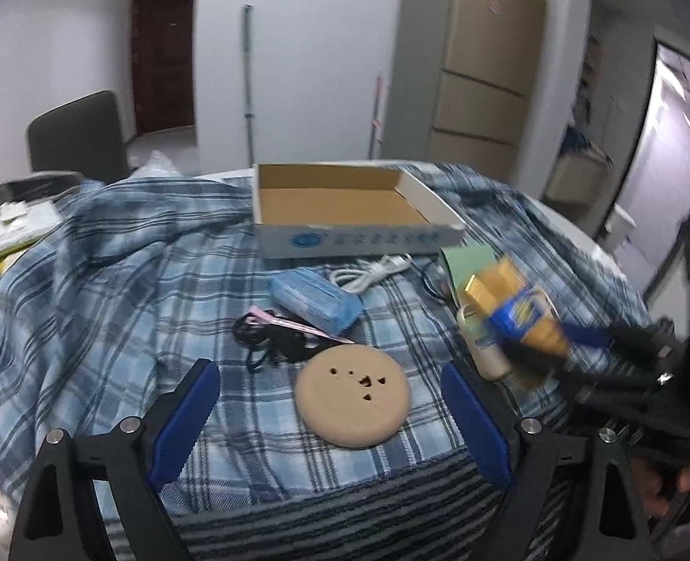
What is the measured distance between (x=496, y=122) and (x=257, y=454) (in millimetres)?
1408

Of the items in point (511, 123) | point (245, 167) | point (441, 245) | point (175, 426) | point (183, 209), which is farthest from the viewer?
point (245, 167)

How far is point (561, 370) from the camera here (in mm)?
124

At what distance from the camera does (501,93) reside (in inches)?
38.36

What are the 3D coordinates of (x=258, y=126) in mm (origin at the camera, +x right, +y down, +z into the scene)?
(-405, -732, 1261)

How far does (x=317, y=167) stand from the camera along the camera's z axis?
425mm

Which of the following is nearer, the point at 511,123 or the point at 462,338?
the point at 462,338

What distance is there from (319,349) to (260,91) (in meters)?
1.35

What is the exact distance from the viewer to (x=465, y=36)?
777mm

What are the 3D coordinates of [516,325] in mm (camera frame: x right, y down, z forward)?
(108, 28, 167)

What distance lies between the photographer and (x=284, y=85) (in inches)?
46.00

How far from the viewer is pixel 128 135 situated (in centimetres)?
272.3

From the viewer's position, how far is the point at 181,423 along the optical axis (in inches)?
2.88

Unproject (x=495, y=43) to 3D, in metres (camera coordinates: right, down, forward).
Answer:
(0.608, -0.927, 0.803)

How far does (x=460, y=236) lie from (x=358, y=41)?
4.333ft

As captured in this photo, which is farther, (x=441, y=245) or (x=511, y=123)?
(x=511, y=123)

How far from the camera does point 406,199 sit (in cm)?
46.1

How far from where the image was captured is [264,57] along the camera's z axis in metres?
1.05

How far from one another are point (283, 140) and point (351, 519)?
4.940ft

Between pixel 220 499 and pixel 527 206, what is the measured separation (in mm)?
530

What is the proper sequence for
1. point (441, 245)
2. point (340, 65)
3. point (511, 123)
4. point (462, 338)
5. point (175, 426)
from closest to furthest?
point (175, 426) < point (462, 338) < point (441, 245) < point (511, 123) < point (340, 65)

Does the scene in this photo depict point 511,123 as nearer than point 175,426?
No

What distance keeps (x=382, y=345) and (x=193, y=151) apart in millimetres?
2986
